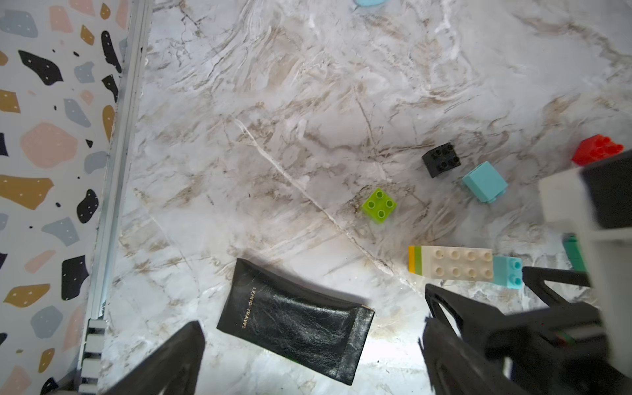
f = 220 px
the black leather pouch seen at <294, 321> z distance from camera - 10.3 inches.
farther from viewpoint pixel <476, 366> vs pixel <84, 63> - Pixel <84, 63>.
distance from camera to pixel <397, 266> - 11.2 inches.
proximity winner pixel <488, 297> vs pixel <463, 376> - Pixel <463, 376>.
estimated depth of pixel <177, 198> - 12.2 inches.
